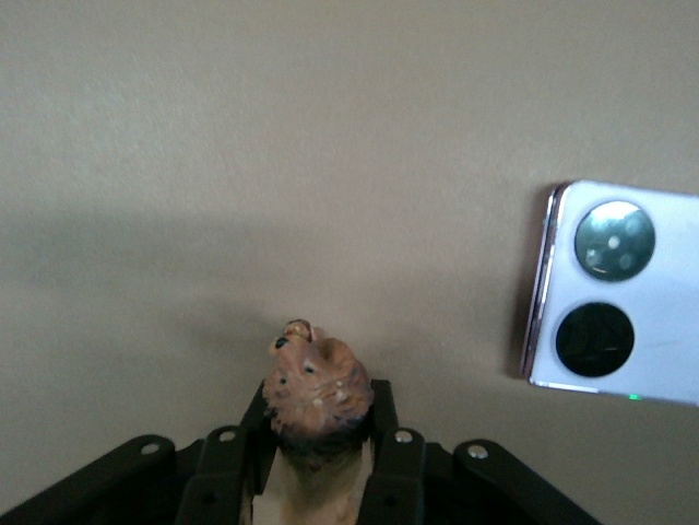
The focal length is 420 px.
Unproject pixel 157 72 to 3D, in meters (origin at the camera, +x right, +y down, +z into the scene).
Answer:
(-0.081, -0.081, 0.174)

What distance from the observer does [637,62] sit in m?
0.170

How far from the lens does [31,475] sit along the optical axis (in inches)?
7.58

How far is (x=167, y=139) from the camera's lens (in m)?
0.177

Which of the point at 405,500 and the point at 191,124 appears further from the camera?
the point at 191,124

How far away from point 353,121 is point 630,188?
0.366ft

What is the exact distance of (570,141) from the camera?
6.83 inches

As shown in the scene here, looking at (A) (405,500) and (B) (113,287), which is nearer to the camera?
(A) (405,500)

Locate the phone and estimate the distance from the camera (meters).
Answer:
(612, 294), 0.163 meters

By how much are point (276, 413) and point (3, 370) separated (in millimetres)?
151

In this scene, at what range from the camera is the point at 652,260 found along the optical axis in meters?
0.163

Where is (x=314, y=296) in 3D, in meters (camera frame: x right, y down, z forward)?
(-0.017, 0.013, 0.182)

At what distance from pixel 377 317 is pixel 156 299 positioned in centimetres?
9.6

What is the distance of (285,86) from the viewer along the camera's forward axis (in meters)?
0.174

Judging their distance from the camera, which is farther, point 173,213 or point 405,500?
point 173,213

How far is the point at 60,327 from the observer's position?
18.6cm

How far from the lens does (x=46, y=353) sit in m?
0.187

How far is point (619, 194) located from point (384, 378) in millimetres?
119
